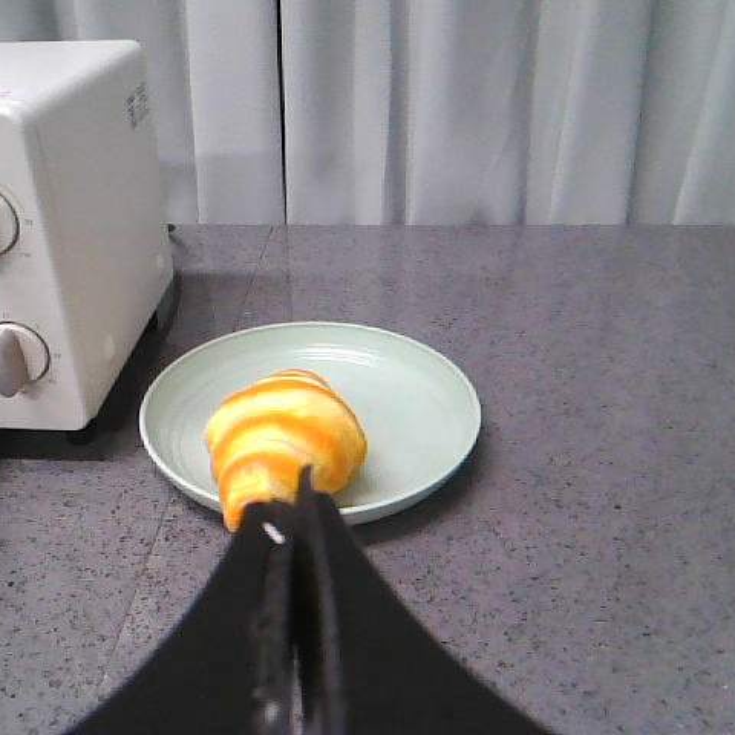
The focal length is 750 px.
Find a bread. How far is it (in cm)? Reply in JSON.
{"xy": [287, 421], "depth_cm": 36.2}
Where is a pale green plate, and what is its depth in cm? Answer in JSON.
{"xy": [412, 401], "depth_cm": 46.7}
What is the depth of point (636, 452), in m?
0.43
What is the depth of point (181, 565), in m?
0.37
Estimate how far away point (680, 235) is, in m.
0.70
